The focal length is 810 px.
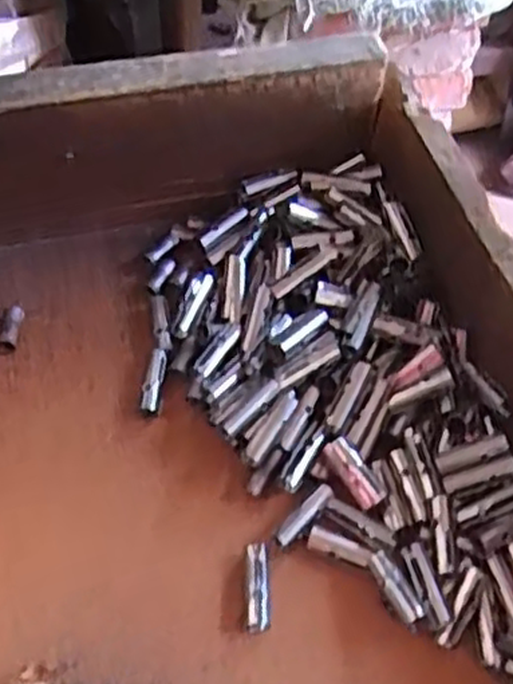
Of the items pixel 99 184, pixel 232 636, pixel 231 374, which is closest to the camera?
pixel 232 636

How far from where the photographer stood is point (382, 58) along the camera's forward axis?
1.476ft

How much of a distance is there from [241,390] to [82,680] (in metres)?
0.150

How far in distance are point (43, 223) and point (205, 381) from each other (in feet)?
0.478

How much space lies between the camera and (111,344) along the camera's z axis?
18.05 inches

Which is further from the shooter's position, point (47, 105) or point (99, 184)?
point (99, 184)

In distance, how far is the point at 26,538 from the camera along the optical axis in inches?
15.67

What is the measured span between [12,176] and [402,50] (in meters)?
0.579

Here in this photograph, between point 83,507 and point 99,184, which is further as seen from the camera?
point 99,184

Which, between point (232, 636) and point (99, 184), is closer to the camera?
point (232, 636)

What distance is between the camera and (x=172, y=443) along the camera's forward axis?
42.7 centimetres

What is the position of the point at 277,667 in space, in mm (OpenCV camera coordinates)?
(10, 144, 369)

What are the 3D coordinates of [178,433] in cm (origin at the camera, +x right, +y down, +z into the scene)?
(-4.0, 4.8, 42.9)

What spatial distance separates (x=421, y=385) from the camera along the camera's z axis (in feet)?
1.385

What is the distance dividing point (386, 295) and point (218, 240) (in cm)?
10.8

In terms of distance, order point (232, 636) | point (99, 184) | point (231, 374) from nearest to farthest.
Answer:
point (232, 636) → point (231, 374) → point (99, 184)

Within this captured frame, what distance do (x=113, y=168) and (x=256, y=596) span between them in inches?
9.57

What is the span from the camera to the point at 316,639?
375mm

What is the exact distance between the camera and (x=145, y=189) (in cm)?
48.2

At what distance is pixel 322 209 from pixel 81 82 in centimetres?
15.4

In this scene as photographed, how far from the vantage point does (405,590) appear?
36.8 cm

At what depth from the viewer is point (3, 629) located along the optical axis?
376mm

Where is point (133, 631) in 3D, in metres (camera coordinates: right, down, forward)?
(-0.056, 0.131, 0.378)
